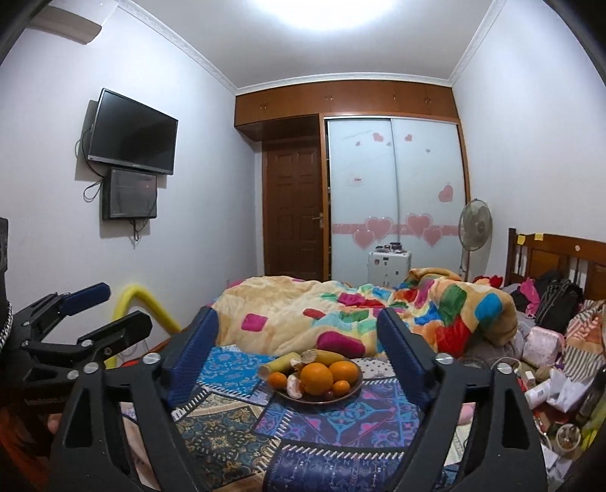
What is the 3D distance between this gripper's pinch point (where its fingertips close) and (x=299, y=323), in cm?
72.7

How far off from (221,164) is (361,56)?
1844mm

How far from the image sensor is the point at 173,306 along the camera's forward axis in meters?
1.569

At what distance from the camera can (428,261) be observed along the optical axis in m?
2.060

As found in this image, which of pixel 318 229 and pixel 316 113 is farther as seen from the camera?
pixel 318 229

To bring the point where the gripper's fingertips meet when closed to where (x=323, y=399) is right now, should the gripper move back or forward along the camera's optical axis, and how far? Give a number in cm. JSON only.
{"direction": "forward", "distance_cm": 23.8}

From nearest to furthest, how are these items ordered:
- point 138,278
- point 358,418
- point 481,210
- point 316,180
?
1. point 358,418
2. point 138,278
3. point 481,210
4. point 316,180

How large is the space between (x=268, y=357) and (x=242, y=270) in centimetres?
227.0

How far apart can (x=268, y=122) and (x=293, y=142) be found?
1.917 feet

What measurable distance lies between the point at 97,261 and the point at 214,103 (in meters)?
1.880

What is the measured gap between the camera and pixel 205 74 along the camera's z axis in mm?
1718

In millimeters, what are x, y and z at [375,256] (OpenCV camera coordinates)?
(674, 45, 1905)

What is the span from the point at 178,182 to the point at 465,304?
1.938 meters

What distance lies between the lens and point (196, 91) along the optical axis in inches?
64.86

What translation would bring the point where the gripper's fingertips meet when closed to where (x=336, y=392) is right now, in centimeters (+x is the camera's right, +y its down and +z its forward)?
(7.2, 22.1, 23.9)

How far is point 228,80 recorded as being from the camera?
2.067 m

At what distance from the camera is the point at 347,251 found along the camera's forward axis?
2.306m

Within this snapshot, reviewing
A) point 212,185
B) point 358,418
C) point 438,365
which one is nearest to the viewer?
point 438,365

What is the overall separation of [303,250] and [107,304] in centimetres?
232.7

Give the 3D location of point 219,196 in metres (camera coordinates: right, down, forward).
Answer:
(-0.769, -0.548, 2.229)

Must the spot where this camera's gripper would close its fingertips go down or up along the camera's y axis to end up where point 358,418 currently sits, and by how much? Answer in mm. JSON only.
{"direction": "down", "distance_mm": 253}

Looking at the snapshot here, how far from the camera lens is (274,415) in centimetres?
33.8

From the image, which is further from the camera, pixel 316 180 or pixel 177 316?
pixel 316 180

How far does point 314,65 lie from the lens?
1.868 m

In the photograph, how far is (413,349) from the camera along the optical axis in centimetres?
8.4

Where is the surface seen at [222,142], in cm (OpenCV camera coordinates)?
(-77.9, -115.6, 221.3)
